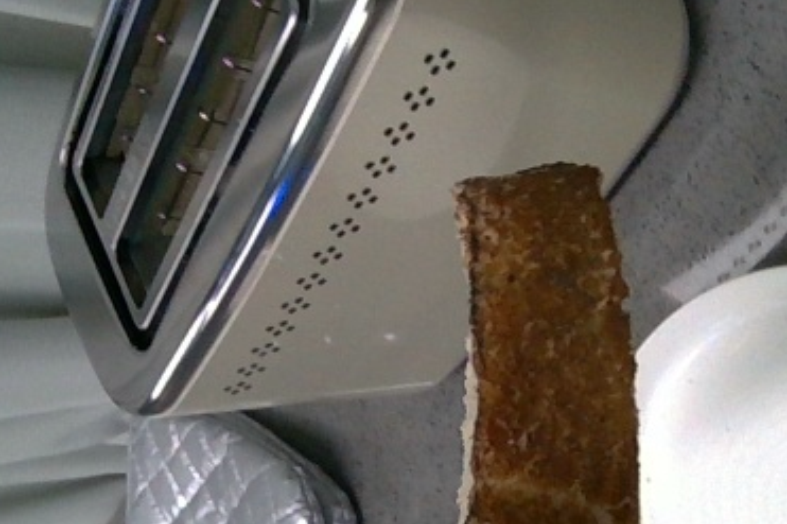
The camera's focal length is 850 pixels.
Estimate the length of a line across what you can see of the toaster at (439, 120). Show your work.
Physical span ≈ 25.5 cm
Edge pixels: (66, 120), (658, 120)
Span in pixels = 658 − 66 = 592 px
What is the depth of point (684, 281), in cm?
36.2
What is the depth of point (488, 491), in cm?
7.5
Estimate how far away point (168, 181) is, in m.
0.32
